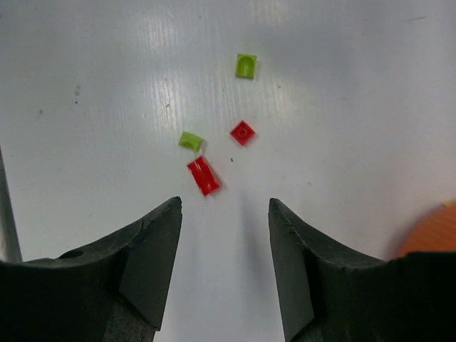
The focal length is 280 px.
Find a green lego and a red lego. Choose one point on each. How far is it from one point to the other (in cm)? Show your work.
Green lego: pixel (246, 64), depth ≈ 23.3 cm
Red lego: pixel (208, 182), depth ≈ 24.2 cm
Gap in the image plane ≈ 10.3 cm
Depth gap = 24.2 - 23.3 = 0.9 cm
Straight-line distance = √(gap in the image plane² + depth gap²) = √(10.3² + 0.9²) = 10.3 cm
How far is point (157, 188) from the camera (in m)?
0.26
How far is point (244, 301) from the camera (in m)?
0.26
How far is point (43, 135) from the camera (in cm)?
25.6
